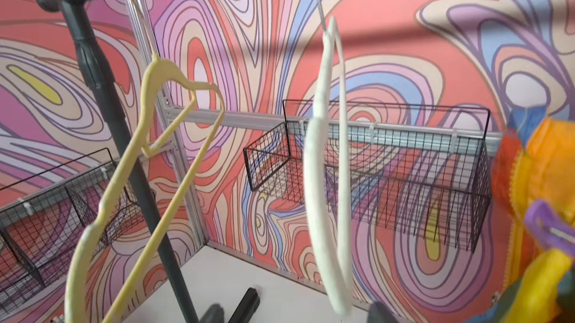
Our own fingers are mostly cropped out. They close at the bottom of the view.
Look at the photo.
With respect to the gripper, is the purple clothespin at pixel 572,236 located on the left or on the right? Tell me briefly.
From what I can see, right.

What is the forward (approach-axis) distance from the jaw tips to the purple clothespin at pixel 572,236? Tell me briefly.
1.1 inches.

